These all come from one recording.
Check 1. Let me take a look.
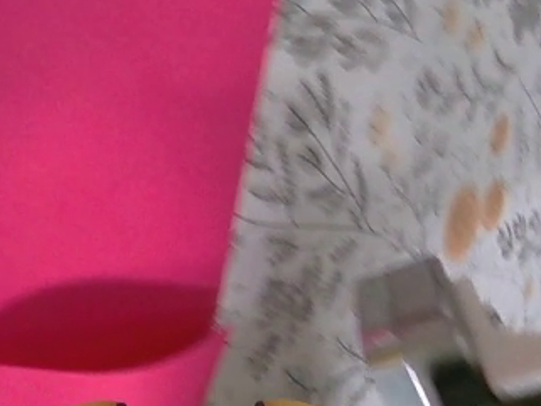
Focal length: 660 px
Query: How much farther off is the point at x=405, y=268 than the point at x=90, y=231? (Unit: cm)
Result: 2.5 cm
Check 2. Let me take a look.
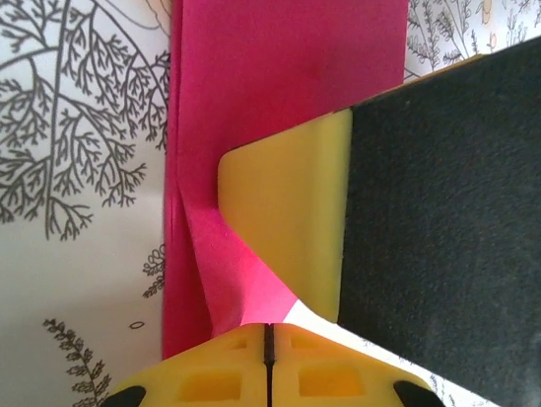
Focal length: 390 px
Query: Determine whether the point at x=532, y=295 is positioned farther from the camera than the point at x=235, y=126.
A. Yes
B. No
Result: B
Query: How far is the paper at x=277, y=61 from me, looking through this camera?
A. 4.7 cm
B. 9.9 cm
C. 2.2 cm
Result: B
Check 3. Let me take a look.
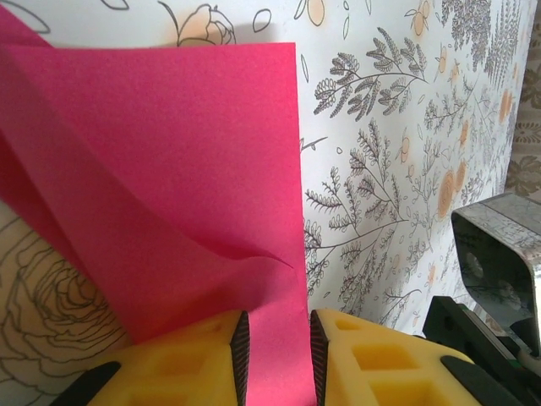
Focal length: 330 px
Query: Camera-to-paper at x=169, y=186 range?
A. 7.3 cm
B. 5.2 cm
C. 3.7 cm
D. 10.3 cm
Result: A
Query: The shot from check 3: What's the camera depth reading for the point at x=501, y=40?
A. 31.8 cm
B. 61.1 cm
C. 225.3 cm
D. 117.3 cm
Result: A
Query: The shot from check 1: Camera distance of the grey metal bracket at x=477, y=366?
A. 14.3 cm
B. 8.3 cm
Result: A
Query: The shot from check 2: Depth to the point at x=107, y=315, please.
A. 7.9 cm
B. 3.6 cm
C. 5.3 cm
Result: A
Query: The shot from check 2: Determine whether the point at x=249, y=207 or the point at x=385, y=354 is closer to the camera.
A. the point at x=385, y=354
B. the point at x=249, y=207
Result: B
